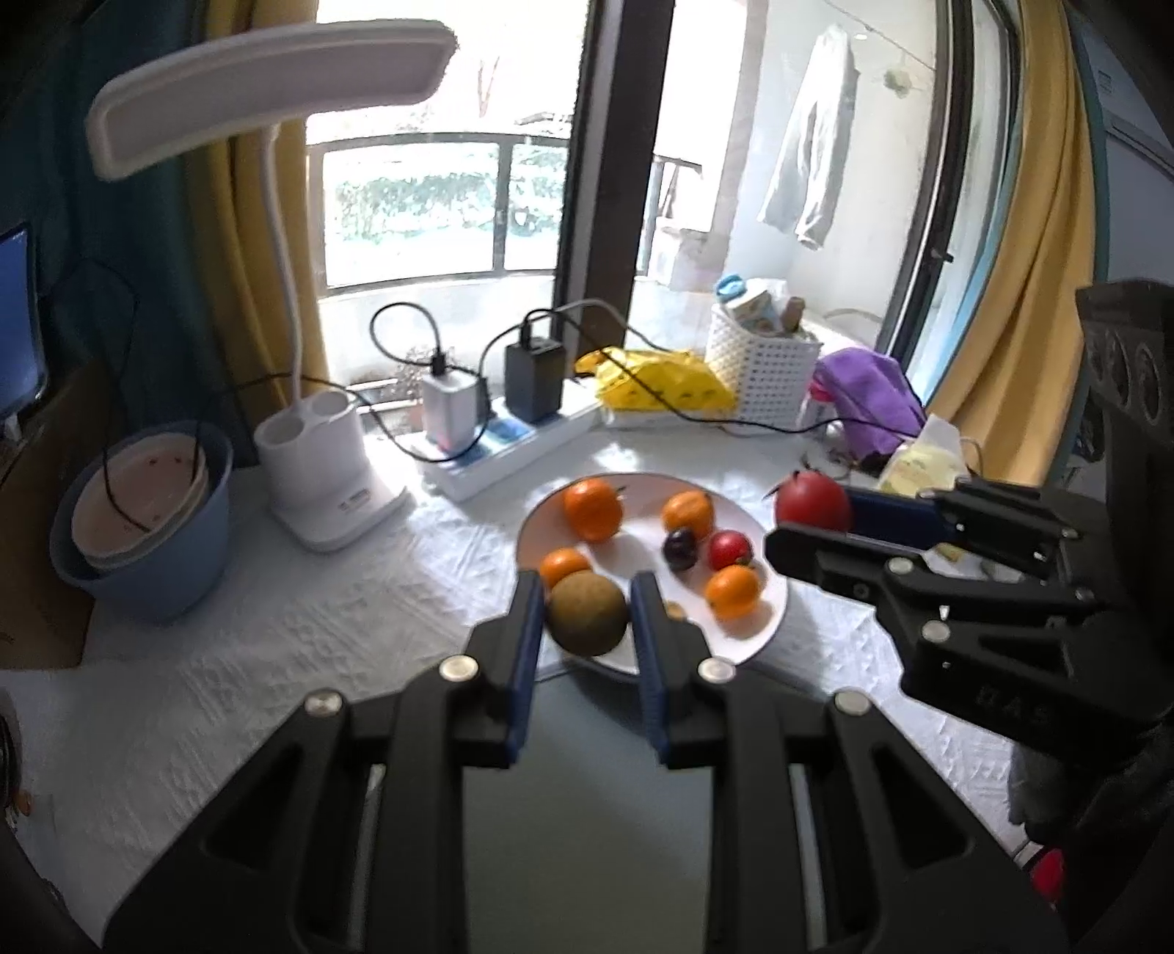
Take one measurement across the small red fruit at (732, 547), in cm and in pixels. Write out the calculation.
Real span: about 3.1 cm
Edge pixels: (706, 553), (750, 543)
Span in pixels = sqrt((750 - 706)^2 + (553 - 543)^2) = 45 px
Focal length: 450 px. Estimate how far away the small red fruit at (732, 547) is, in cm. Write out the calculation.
Distance from the camera = focal length * real span / span in pixels = 450 * 3.1 / 45 = 31.0 cm
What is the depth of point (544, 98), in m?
0.35
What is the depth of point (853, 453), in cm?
43.5
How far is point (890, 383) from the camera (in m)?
0.45
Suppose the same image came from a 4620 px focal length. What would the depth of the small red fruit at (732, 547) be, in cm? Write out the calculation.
Distance from the camera = focal length * real span / span in pixels = 4620 * 3.1 / 45 = 318.3 cm
